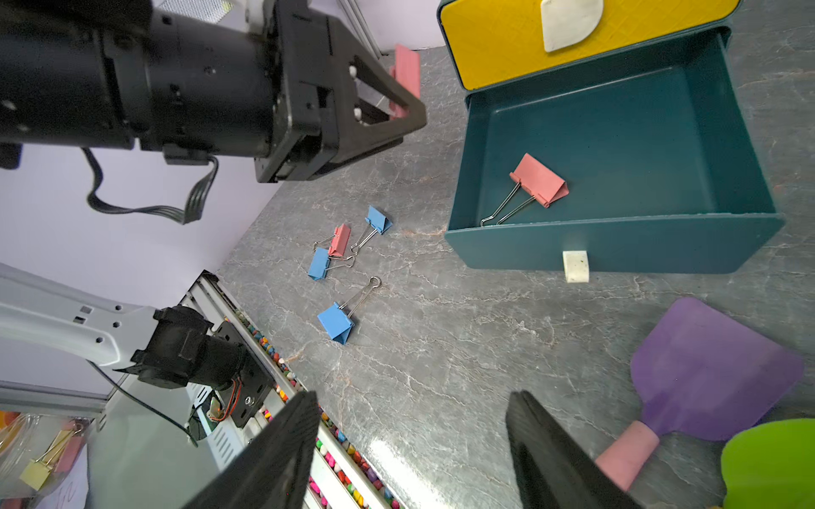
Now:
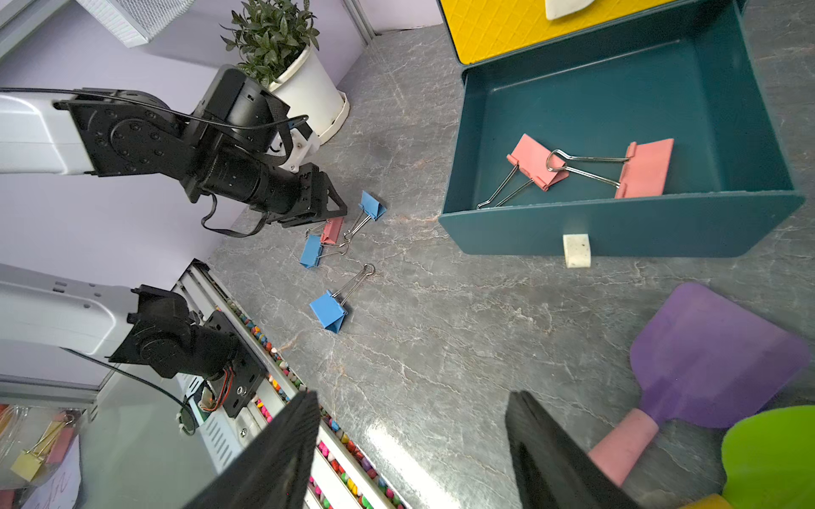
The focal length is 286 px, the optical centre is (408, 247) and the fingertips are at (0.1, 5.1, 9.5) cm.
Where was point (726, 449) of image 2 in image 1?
[725, 462]
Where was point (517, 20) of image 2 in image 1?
[517, 50]
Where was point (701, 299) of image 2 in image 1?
[698, 314]
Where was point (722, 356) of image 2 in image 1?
[720, 369]
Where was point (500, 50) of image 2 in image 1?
[501, 78]
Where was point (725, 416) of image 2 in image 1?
[724, 428]
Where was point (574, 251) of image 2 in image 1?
[573, 267]
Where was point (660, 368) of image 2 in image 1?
[660, 381]
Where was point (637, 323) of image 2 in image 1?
[637, 336]
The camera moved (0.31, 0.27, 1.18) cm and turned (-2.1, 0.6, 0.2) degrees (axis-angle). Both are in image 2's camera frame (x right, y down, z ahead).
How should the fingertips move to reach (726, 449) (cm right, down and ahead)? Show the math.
Same point in image 1: (725, 462)
Lens distortion: small
With the camera's turn undone = (725, 462) rotated by (2.1, -0.6, -0.2) degrees = (711, 443)
Shift in x = 711 − 726 = -15 px
Pixels from centre = 711 − 408 = 303 px
Depth = (focal length × move right − pixels from centre × move ahead) / shift = (286 × 0.31 − 303 × 1.18) / (-15) = (88.66 − 357.54) / (-15) = -268.88 / (-15) = 17.9 cm
Right of the camera ≈ 19.9 cm
Down from the camera ≈ 11.9 cm
Offset = (right, down, depth) − fingertips = (19.9, 11.9, 17.9) − (0.1, 5.1, 9.5) = (19.8, 6.8, 8.4) cm
Would the fingertips close on that exact spot? no
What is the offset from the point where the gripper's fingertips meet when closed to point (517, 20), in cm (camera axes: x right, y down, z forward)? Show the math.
Same point in image 1: (517, 50)
Lens distortion: small
With the camera's turn undone = (517, 50) rotated by (2.1, -0.6, -0.2) degrees = (516, 35)
Shift in y = 35 − 20 = 15 px
Pixels from centre = 35 − 247 = -212 px
Depth = (focal length × move down − pixels from centre × move ahead) / shift = (286 × 0.27 − (-212) × 1.18) / 15 = (77.22 − (-250.16)) / 15 = 327.38 / 15 = 21.8 cm
Right of the camera ≈ 8.3 cm
Down from the camera ≈ -16.2 cm
Offset = (right, down, depth) − fingertips = (8.3, -16.2, 21.8) − (0.1, 5.1, 9.5) = (8.2, -21.3, 12.3) cm
Would the fingertips close on that exact spot? no
